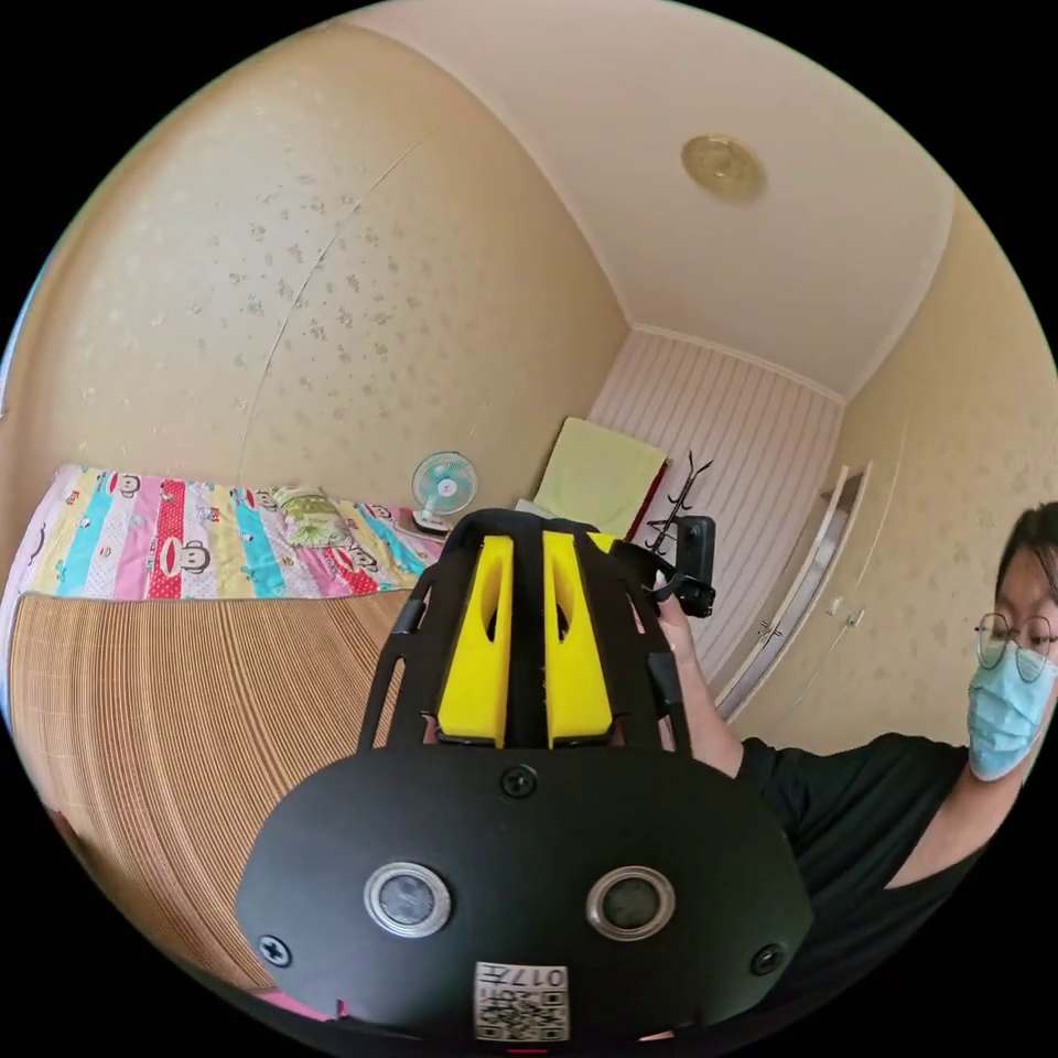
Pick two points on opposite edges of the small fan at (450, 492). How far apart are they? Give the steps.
Physical span ≈ 42.0 cm
Edge pixels: (412, 492), (476, 492)
Span in the image = 476 - 412 = 64 px
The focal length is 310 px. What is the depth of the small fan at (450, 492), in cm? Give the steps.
Distance from the camera = focal length × physical span / span in the image = 310 × 42.0 / 64 = 203.4 cm
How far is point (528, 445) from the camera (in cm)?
273.6
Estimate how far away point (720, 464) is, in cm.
248.5
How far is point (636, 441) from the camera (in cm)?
260.5
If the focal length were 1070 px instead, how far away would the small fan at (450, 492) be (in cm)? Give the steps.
Distance from the camera = focal length × physical span / span in the image = 1070 × 42.0 / 64 = 702.2 cm
